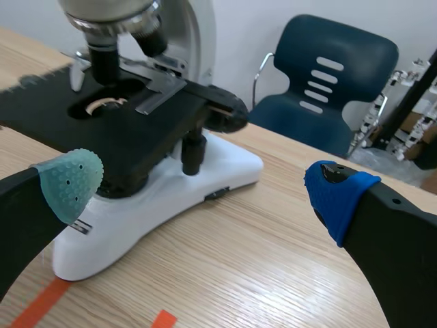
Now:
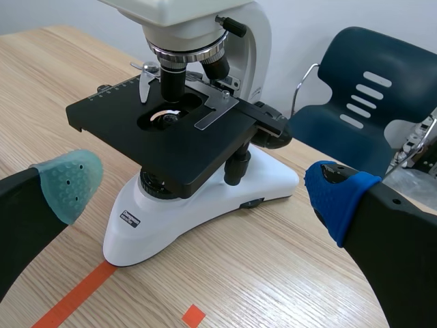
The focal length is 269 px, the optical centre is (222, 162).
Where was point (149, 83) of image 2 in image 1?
[84, 71]
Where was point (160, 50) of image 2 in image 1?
[82, 22]
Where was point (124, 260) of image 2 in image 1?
[79, 272]
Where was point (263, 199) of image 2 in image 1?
[228, 188]
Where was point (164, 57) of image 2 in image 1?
[89, 30]
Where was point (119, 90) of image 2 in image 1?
[47, 80]
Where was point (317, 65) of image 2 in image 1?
[272, 55]
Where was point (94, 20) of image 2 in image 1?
[33, 24]
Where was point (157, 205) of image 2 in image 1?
[109, 206]
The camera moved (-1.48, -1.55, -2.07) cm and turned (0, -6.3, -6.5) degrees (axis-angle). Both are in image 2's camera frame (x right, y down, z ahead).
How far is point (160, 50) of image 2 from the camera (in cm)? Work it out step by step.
Same point in image 1: (82, 22)
Lens distortion: small
Without the rotation = (82, 22) rotated by (0, 6.3, 6.5) degrees = (133, 16)
Shift in y = 16 − 50 = -34 px
Pixels from centre = 16 − 162 = -146 px
Depth = (focal length × move down − pixels from centre × move ahead) ÷ shift = (269 × (-1.55) − (-146) × (-2.07)) ÷ (-34) = (-416.95 − 302.22) ÷ (-34) = -719.17 ÷ (-34) = 21.2 cm
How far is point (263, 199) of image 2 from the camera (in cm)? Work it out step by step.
Same point in image 1: (228, 188)
Lens distortion: small
Without the rotation = (228, 188) rotated by (0, 6.3, 6.5) degrees = (255, 190)
Shift in y = 190 − 199 = -9 px, too small to triangulate
Depth by eye ≈ 40.8 cm
